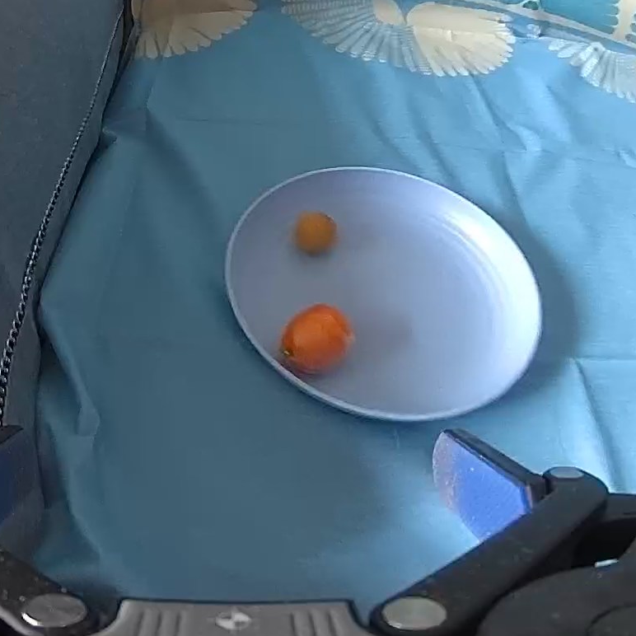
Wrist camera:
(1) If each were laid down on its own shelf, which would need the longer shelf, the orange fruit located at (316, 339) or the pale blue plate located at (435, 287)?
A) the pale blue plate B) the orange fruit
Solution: A)
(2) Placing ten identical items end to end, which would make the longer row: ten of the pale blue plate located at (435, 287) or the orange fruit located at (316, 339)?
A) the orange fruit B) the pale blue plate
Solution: B)
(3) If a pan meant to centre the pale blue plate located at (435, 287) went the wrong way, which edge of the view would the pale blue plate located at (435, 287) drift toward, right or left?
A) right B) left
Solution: A)
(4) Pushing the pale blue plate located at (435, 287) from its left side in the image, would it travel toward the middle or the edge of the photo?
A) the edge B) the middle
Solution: A)
